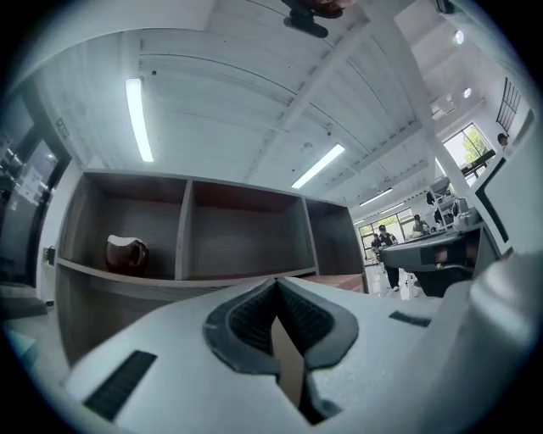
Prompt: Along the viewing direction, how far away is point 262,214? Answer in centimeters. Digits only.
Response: 46.0

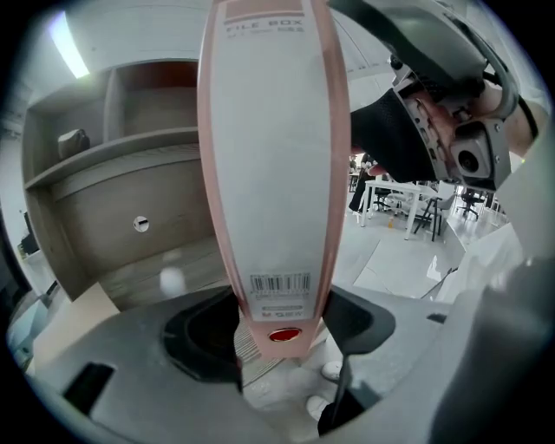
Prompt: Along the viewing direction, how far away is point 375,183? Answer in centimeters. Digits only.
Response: 171.5

